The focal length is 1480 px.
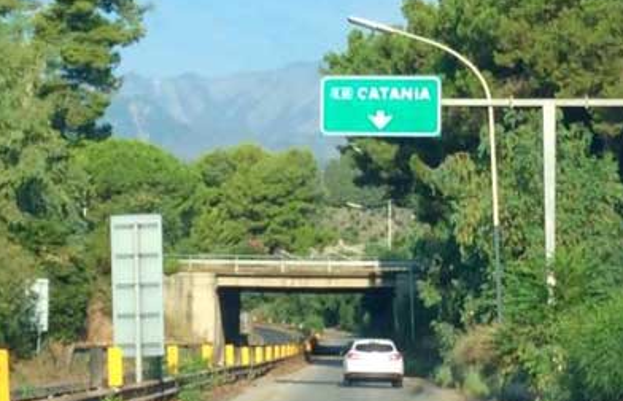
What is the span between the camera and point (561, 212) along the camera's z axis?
42.8m

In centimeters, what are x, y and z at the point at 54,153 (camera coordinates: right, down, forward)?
(-1033, -192, 6073)

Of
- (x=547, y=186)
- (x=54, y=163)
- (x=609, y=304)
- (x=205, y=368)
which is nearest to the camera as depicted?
(x=609, y=304)

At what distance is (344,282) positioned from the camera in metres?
79.0

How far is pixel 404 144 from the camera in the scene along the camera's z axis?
58.5 m

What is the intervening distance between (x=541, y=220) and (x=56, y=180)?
26643 millimetres

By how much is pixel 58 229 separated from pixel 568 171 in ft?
85.6

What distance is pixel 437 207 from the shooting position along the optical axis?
54.2 meters

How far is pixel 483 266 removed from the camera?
154 feet

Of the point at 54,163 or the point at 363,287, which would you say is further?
the point at 363,287

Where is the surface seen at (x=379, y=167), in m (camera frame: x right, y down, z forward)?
(2.80, -1.35, 61.36)

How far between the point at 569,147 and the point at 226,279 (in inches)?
1471

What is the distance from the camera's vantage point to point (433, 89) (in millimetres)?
30366

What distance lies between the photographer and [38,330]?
55112mm

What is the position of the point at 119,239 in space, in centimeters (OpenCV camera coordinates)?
(-369, 74, 2910)

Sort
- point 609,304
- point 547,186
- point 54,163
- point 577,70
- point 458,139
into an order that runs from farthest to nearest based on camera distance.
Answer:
point 54,163, point 458,139, point 577,70, point 547,186, point 609,304

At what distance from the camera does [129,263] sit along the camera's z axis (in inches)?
1147

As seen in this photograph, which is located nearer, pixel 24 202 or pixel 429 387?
pixel 429 387

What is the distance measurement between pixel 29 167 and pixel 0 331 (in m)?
8.84

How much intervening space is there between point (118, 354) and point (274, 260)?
54783 millimetres

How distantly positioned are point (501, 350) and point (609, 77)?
14.1 m

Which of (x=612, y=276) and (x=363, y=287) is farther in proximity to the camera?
(x=363, y=287)

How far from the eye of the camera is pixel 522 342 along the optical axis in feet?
101
